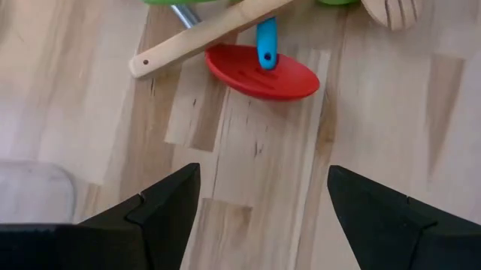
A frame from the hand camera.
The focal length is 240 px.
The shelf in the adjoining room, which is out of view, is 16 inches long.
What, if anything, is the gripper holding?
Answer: The gripper is not holding anything.
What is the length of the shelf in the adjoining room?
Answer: 16 inches
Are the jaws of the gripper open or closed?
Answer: The jaws of the gripper are open.
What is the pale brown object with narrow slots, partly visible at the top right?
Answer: A wooden kitchen utensil
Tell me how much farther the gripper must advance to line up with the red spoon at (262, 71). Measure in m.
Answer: 0.121 m from the fingertips.
